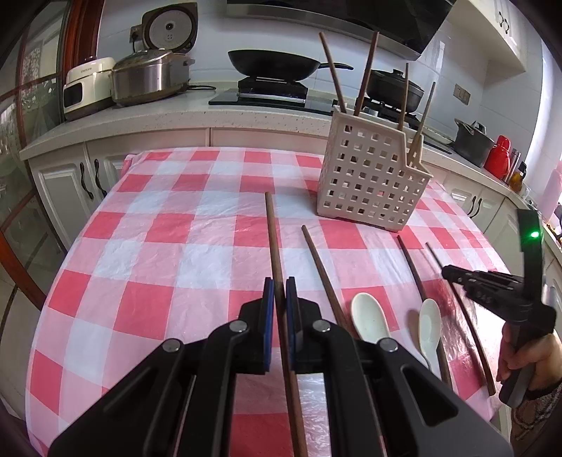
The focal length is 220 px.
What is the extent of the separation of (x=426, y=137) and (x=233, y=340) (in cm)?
89.8

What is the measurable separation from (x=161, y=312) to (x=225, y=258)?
0.295 feet

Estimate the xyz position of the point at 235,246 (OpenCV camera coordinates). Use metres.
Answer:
(-0.051, 0.017, 0.242)

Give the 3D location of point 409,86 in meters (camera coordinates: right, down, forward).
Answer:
(0.440, -0.495, 0.520)

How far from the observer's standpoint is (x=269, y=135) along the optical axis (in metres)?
0.45

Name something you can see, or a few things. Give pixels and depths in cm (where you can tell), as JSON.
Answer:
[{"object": "red-and-white checked cloth", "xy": [176, 246], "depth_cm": 22.9}, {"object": "white perforated utensil basket", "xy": [369, 183], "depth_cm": 26.0}, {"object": "brown chopstick", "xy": [272, 232]}, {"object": "counter", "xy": [176, 120], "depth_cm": 38.5}]

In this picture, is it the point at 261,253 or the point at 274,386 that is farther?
the point at 261,253

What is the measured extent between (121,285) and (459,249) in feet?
1.68

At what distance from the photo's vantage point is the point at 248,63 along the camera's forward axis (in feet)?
1.63

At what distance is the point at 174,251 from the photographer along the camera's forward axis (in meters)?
0.22

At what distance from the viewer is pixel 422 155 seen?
0.49 meters

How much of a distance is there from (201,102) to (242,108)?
14.1 centimetres

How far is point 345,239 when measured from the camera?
277 millimetres

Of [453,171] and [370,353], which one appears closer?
[370,353]

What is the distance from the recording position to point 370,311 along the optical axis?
7.13 inches

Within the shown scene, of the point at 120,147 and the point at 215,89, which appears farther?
the point at 215,89

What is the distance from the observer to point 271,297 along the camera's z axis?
105mm

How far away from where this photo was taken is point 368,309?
18.2 centimetres
